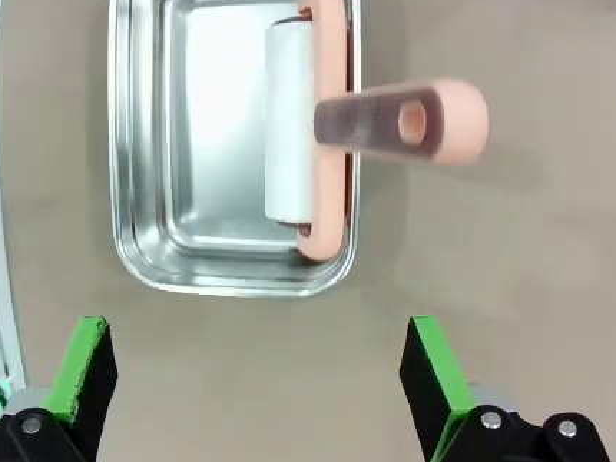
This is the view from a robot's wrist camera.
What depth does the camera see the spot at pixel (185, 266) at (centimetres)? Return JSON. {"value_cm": 28.3}
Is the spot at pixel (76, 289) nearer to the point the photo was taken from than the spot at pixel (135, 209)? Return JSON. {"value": false}
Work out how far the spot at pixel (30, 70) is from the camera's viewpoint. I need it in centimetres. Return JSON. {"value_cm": 30.5}
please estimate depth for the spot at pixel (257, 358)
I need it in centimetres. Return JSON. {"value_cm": 32.7}
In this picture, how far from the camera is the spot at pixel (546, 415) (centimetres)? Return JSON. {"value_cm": 31.7}
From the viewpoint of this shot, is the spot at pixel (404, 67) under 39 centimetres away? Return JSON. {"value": true}
